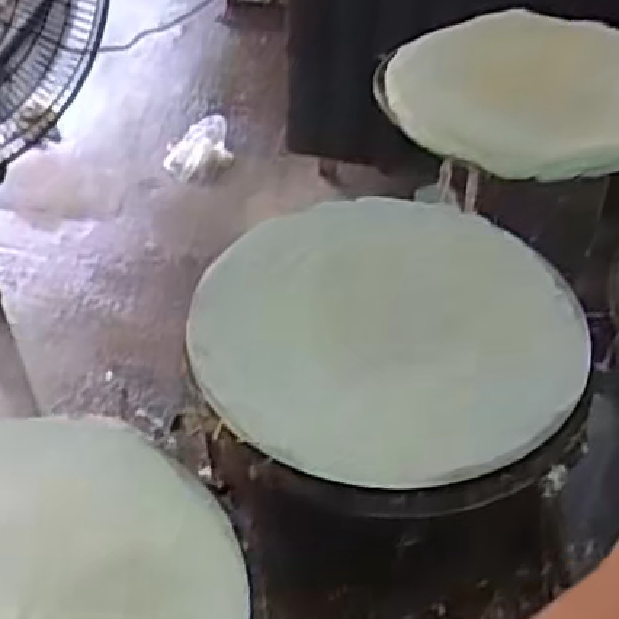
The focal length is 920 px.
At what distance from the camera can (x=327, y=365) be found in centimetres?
88.4

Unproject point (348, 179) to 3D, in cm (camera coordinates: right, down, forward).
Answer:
(10.8, -36.3, 259.4)

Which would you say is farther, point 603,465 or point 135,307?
point 135,307

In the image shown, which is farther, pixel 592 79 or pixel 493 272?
pixel 592 79

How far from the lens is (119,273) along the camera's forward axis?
7.534 feet

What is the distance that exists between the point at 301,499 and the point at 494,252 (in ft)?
1.169

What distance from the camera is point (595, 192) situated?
128.3 centimetres

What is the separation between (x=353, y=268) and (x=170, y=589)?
38.9 cm

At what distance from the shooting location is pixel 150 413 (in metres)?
1.952

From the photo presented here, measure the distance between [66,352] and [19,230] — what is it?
484 mm

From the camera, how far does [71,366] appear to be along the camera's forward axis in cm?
204.5

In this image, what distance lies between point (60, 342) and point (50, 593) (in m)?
1.412

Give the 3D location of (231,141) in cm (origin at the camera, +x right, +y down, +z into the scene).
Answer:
(-22.9, -49.6, 276.7)

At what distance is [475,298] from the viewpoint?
95.3cm

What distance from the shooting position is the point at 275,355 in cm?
88.2

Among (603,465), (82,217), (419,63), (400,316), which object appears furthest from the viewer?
(82,217)

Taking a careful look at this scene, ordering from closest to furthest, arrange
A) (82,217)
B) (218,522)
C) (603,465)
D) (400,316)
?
(218,522)
(400,316)
(603,465)
(82,217)

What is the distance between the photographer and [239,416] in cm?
83.1

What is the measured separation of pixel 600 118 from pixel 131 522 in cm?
80.8

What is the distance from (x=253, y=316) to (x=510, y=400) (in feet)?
0.861

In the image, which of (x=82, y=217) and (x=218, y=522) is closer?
(x=218, y=522)

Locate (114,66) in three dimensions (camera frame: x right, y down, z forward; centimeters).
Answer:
(-56.7, -70.7, 274.6)

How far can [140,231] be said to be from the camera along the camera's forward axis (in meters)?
2.449
